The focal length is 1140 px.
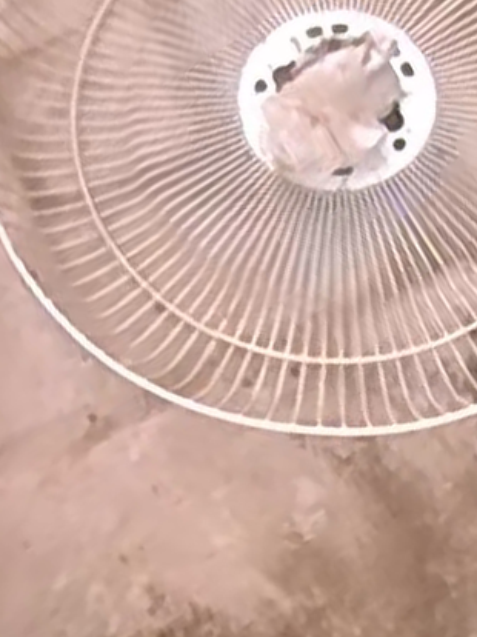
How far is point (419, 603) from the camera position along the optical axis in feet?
1.798

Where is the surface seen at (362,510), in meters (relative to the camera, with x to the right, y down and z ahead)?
(0.061, 0.092, 0.561)

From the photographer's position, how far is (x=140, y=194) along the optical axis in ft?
1.928

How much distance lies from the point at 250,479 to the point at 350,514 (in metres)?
0.051

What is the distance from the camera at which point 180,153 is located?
1.934 feet

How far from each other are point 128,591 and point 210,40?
280mm

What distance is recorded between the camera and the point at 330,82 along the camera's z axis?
21.23 inches

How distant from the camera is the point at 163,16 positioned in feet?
1.993

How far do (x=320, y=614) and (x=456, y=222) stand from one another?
202 mm

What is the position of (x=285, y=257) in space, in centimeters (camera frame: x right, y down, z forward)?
(2.4, -3.1, 57.3)

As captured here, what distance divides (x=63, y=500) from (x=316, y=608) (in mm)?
131

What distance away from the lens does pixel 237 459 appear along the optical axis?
0.565 m

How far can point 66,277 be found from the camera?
573 mm

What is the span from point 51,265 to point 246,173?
10.7cm

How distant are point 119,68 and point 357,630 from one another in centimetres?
30.7

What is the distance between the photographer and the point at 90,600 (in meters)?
0.559

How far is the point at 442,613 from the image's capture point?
1.788ft

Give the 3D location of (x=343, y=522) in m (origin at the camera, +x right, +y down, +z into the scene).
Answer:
(0.051, 0.098, 0.561)
